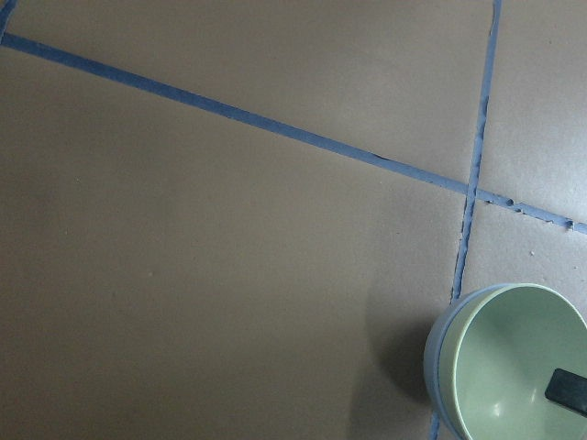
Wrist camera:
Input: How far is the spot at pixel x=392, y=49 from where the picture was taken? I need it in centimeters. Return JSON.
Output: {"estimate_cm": 38.4}
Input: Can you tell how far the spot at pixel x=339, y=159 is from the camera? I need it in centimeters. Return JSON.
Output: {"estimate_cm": 35.8}
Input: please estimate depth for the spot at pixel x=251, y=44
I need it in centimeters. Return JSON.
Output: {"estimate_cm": 34.2}
